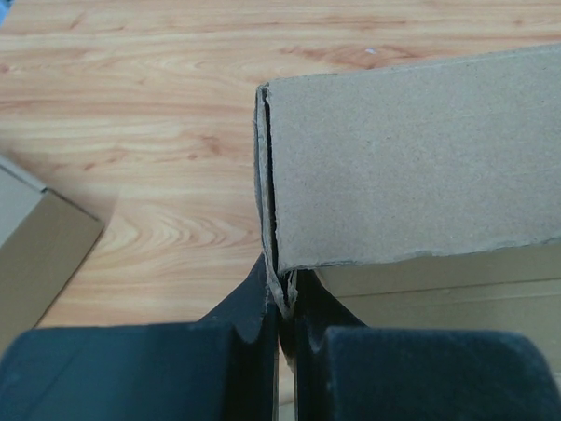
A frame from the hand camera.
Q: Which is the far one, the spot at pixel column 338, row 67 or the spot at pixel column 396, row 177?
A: The spot at pixel column 338, row 67.
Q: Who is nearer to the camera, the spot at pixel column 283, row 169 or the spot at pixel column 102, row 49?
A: The spot at pixel column 283, row 169.
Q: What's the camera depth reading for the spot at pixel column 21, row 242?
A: ~24.0 centimetres.
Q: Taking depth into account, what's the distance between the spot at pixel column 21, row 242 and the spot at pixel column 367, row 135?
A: ~24.4 centimetres.
